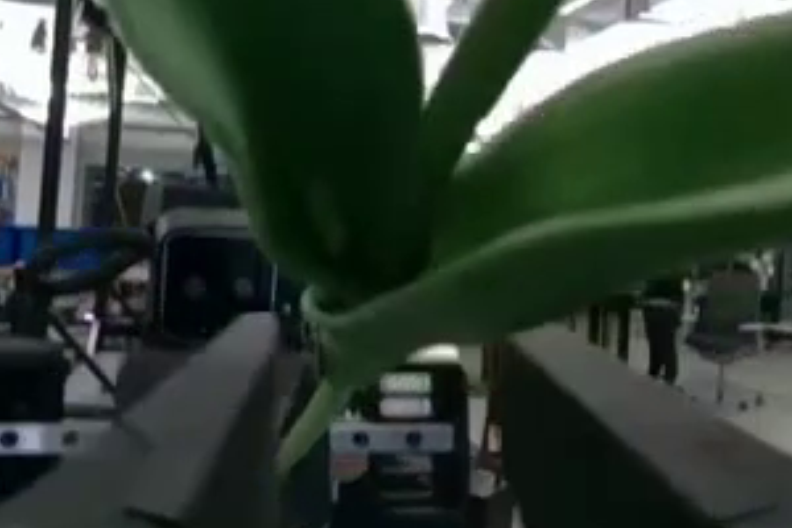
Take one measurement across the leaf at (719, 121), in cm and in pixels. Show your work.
Physical span ≈ 1.7 cm
Opposite edges: (694, 39), (756, 244)
Span in the image = sqrt((756 - 694)^2 + (244 - 39)^2) = 214 px
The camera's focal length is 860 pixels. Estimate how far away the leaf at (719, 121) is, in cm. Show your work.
Distance = focal length * physical span / span in the image = 860 * 1.7 / 214 = 6.8 cm
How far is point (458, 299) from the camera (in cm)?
7.8
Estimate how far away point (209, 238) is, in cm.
33.7
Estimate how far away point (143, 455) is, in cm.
6.8
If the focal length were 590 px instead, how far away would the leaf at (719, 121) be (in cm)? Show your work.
Distance = focal length * physical span / span in the image = 590 * 1.7 / 214 = 4.7 cm
